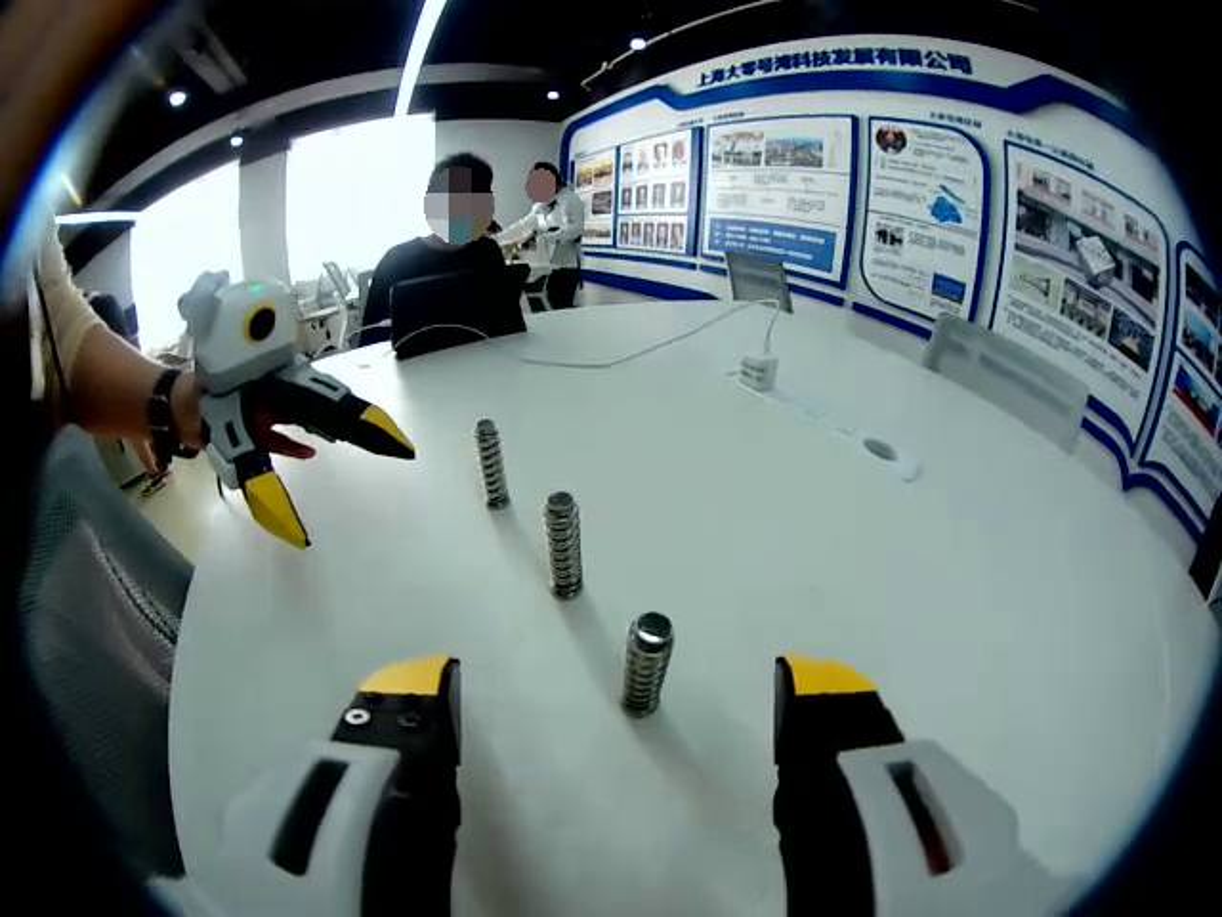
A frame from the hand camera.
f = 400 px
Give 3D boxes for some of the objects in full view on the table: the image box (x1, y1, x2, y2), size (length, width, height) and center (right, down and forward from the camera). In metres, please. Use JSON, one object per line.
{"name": "metal spring", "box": [622, 611, 674, 716], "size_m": [0.013, 0.011, 0.058], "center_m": [0.011, 0.076, 0.128]}
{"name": "metal spring", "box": [544, 491, 582, 598], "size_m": [0.015, 0.008, 0.058], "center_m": [-0.021, 0.043, 0.181]}

